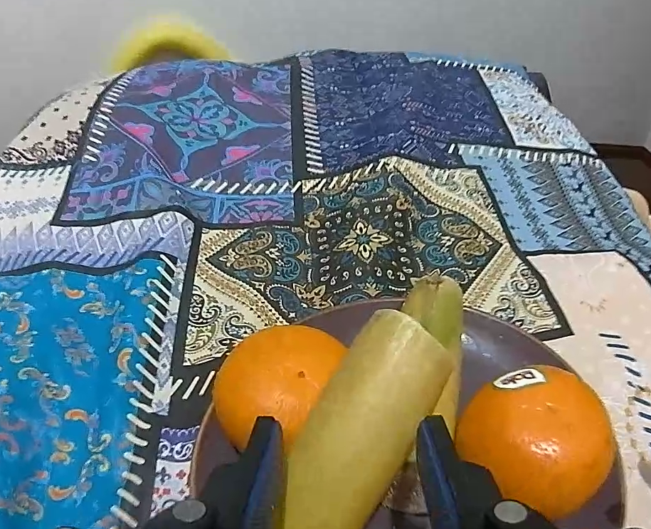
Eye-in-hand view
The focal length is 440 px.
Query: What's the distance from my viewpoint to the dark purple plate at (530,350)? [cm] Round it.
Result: ~21 cm
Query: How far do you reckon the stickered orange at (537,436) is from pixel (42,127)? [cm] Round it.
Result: ~45 cm
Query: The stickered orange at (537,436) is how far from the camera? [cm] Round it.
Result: ~14 cm
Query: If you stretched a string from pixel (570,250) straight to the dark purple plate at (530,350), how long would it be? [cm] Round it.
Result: ~14 cm
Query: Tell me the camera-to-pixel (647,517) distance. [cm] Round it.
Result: ~15 cm
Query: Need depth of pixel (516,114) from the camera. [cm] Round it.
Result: ~42 cm
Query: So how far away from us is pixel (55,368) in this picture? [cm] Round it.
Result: ~21 cm
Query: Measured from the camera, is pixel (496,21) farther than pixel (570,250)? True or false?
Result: true
